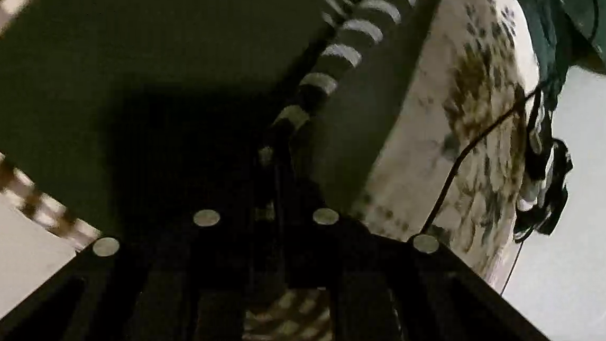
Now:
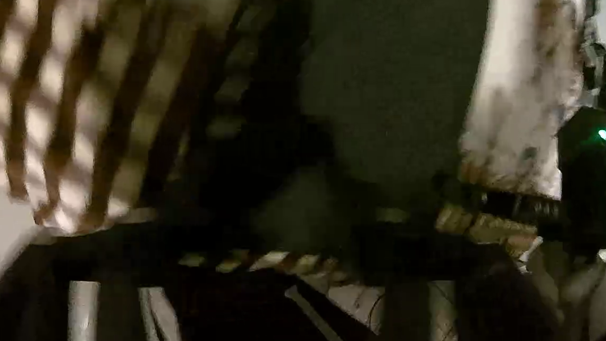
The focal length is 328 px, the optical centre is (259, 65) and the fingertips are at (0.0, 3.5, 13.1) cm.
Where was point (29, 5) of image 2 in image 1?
out of view
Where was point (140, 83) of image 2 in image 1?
out of view
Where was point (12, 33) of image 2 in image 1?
out of view
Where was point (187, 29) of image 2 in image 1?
out of view
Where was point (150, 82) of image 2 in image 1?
[3, 1]
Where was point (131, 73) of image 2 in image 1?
out of view
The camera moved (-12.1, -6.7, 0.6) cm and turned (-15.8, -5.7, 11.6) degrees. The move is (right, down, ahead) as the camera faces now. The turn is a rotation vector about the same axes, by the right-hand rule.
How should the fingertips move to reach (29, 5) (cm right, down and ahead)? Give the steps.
Match in image 1: out of view, so can't triangulate
Estimated depth ≈ 15.6 cm
Right of the camera ≈ -13.6 cm
Down from the camera ≈ -3.6 cm
From the fingertips = (right, down, depth) − fingertips = (-13.6, -3.6, 15.6) − (0.0, 3.5, 13.1) = (-13.6, -7.1, 2.5) cm
Between the fingers? no
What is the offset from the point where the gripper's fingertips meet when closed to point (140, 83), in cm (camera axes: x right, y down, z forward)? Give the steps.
Match in image 1: out of view, so can't triangulate
Estimated depth ≈ 18.5 cm
Right of the camera ≈ -7.1 cm
Down from the camera ≈ 1.1 cm
From the fingertips = (right, down, depth) − fingertips = (-7.1, 1.1, 18.5) − (0.0, 3.5, 13.1) = (-7.1, -2.4, 5.4) cm
Between the fingers? no
